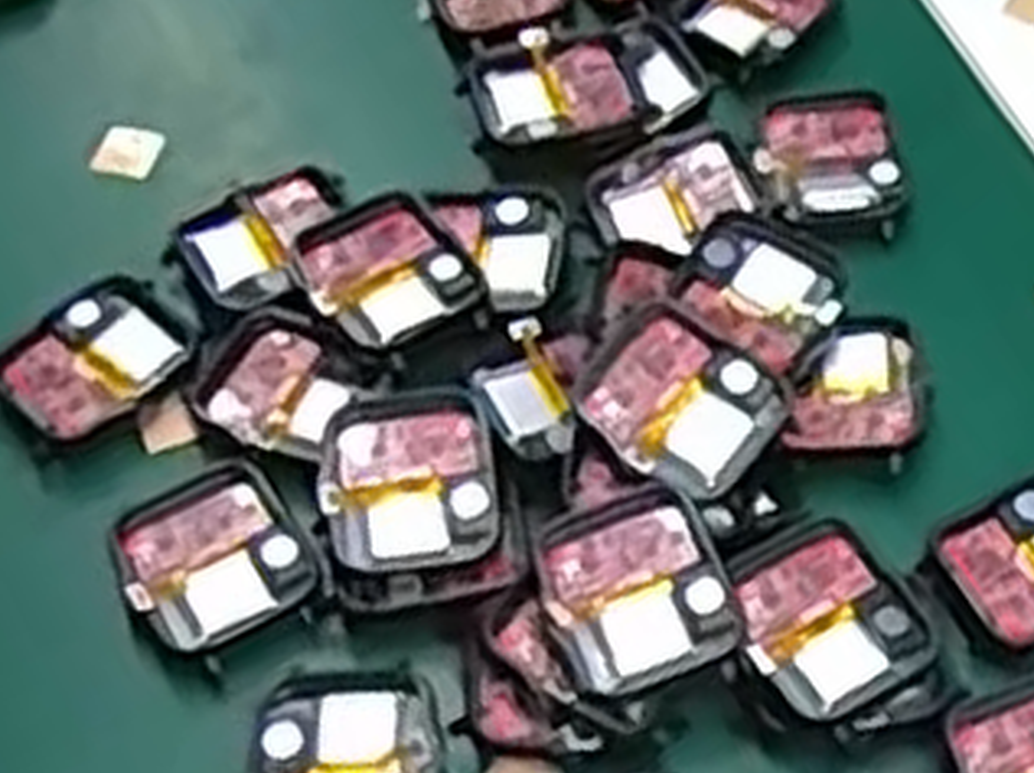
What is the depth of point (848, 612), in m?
0.406
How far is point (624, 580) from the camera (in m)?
0.400
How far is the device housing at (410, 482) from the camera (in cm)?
42.9
